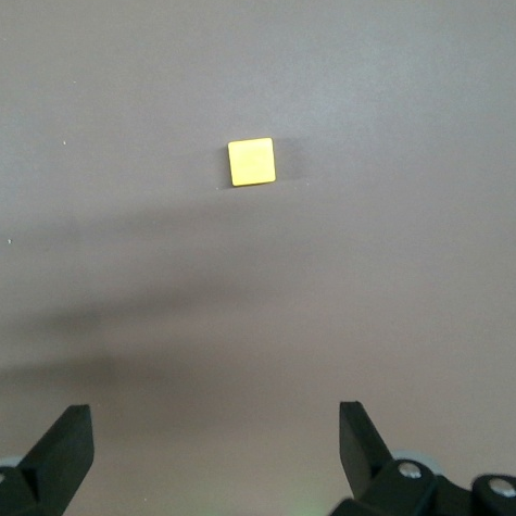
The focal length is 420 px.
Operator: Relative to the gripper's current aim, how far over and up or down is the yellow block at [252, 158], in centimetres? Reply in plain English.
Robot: You'd go 2.4cm right and 13.6cm up.
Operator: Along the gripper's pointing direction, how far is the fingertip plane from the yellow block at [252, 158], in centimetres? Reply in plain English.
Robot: That'd be 34.1cm.
